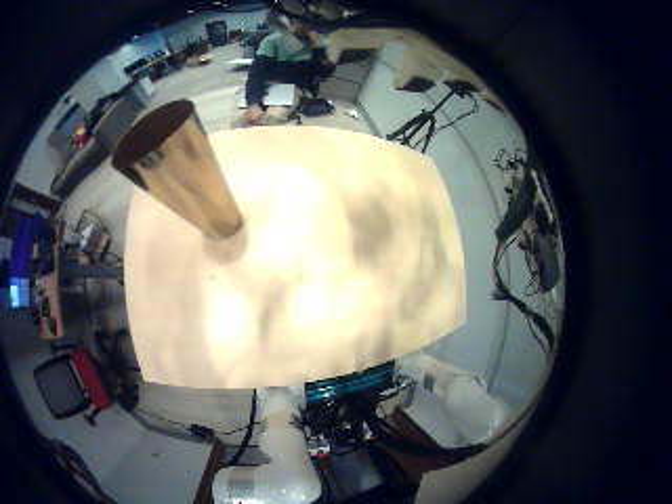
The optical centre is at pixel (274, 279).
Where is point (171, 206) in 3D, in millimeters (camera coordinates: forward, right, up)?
(177, -146, 100)

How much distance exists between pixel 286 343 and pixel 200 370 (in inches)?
9.29

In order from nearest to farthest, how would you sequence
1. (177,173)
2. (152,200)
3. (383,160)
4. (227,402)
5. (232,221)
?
(177,173) → (232,221) → (152,200) → (383,160) → (227,402)

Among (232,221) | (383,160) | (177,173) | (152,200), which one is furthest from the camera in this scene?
(383,160)

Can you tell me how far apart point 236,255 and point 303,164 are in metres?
0.312

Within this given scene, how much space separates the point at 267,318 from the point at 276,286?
0.076 metres

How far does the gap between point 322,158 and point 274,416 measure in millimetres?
675

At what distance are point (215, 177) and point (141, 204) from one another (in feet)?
1.206

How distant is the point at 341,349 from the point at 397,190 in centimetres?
52.8

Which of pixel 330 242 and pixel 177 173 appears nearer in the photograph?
pixel 177 173

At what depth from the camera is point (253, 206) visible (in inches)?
14.27

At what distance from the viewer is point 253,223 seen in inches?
14.24

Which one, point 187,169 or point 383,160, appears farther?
point 383,160

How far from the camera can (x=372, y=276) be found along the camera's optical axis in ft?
1.224

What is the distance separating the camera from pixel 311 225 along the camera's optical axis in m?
0.369

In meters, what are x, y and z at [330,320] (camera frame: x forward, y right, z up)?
(0.365, 0.129, -0.099)

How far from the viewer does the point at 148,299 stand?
0.340m

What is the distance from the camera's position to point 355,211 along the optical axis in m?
0.376

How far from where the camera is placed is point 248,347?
1.158 feet

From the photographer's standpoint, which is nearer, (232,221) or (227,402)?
(232,221)

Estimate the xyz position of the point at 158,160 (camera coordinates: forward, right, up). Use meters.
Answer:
(0.097, -0.108, 0.109)

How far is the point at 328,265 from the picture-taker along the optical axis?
368 millimetres

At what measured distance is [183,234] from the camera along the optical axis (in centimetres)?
35.1
